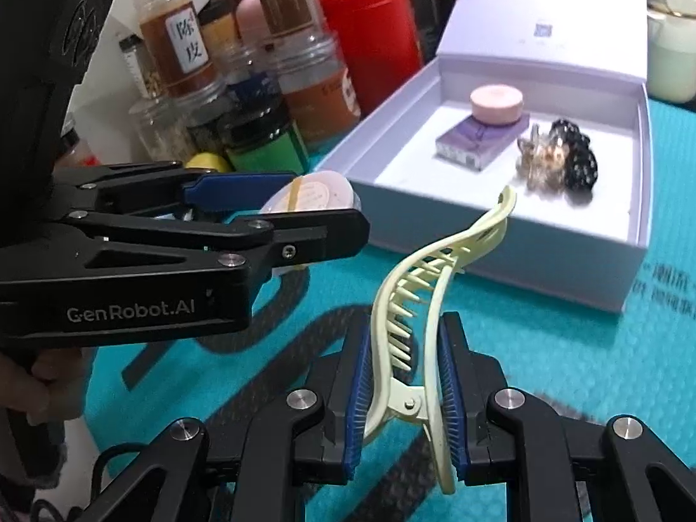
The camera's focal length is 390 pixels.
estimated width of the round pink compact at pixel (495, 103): 4.7 cm
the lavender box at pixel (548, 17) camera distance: 35.5 cm
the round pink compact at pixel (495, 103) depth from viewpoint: 33.4 cm
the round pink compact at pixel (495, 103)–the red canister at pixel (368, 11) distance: 15.9 cm
